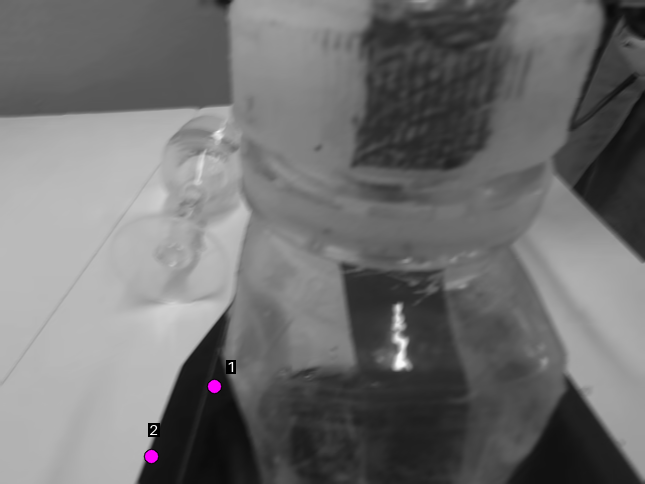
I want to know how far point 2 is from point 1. 1.3cm.
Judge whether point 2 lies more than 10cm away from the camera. No.
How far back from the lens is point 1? 6.3cm.
